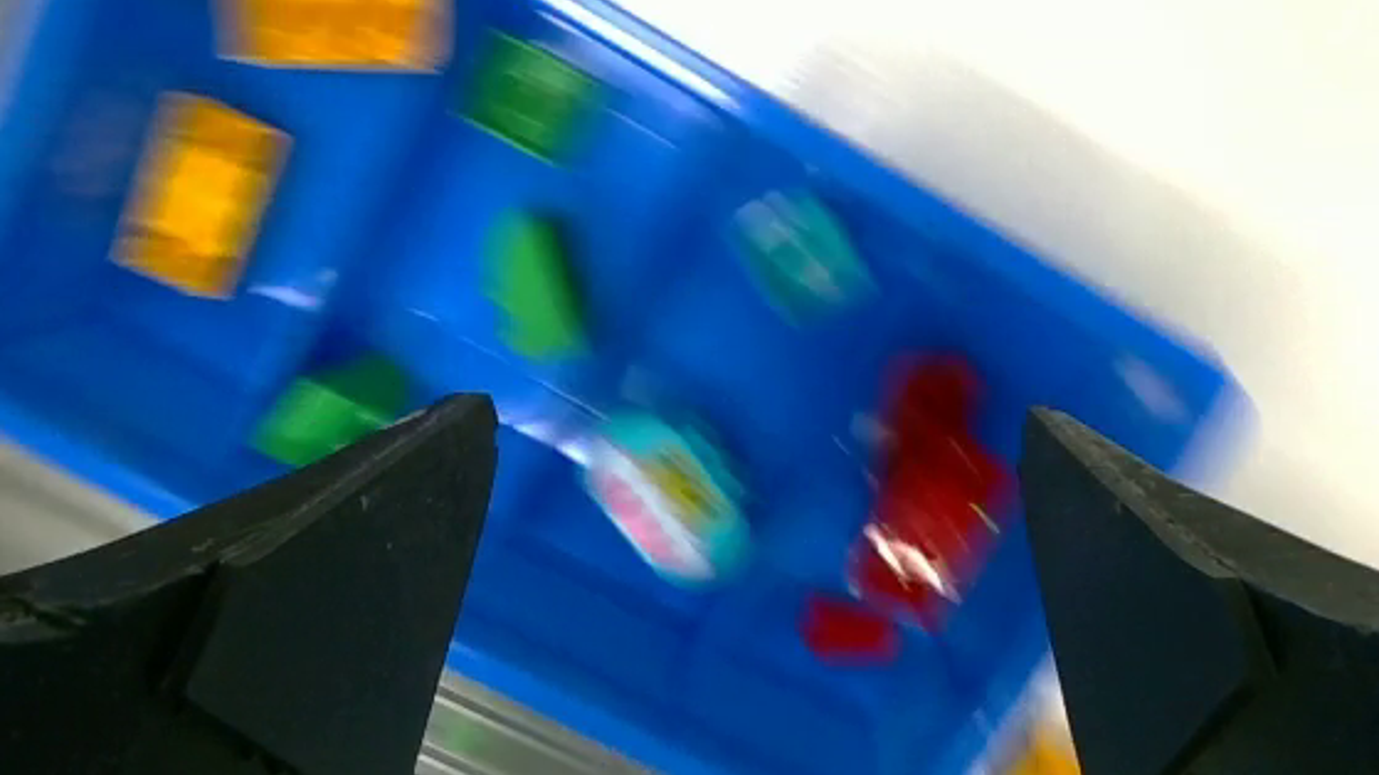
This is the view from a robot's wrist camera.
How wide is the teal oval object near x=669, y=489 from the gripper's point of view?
4.4 centimeters

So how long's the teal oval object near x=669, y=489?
6.9 centimeters

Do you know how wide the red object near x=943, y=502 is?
4.3 centimeters

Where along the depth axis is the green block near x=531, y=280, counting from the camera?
31.9 centimeters

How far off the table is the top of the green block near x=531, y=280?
4.0 centimeters

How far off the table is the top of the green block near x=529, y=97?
2.4 centimeters

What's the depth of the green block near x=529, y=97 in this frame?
32.1 centimeters

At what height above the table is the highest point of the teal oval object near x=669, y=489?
4.2 centimeters

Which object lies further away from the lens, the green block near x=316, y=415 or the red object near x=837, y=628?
The red object

